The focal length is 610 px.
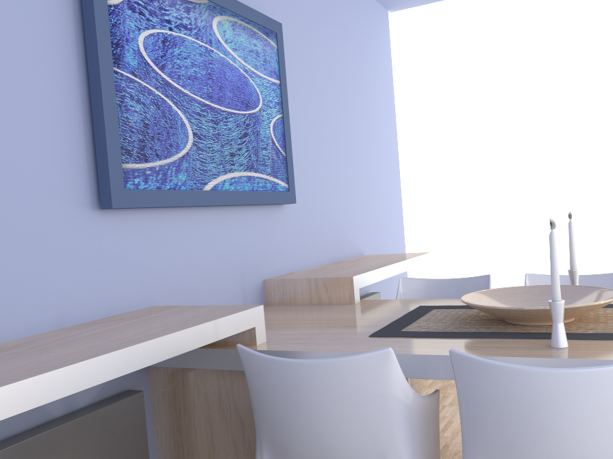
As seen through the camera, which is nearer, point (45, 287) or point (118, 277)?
point (45, 287)

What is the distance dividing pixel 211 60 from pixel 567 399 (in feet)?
6.22

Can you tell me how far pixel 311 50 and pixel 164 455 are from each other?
7.67 feet

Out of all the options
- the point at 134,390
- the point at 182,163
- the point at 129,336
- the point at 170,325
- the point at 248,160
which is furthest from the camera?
the point at 248,160

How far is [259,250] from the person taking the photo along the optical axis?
287 cm

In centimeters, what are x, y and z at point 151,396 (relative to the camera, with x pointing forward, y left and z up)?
(216, 55, -59)

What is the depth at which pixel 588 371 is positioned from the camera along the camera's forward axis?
1178mm

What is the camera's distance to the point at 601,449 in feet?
3.96

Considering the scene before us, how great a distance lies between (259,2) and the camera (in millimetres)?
3016

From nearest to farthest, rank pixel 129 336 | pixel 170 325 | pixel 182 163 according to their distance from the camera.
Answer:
pixel 129 336 → pixel 170 325 → pixel 182 163

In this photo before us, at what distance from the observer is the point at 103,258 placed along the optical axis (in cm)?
201

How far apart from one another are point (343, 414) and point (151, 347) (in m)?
0.50

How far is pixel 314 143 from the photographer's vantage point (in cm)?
347

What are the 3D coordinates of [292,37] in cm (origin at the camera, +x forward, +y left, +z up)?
(331, 8, 104)

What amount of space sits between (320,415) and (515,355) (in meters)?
0.52

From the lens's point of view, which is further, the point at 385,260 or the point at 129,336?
the point at 385,260

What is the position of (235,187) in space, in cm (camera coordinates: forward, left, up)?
(260, 30, 18)

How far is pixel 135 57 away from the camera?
211 centimetres

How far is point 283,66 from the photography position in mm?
3050

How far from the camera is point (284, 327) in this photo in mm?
2240

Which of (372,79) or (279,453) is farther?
(372,79)

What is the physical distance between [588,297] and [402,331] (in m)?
0.65

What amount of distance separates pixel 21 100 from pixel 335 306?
1.47m
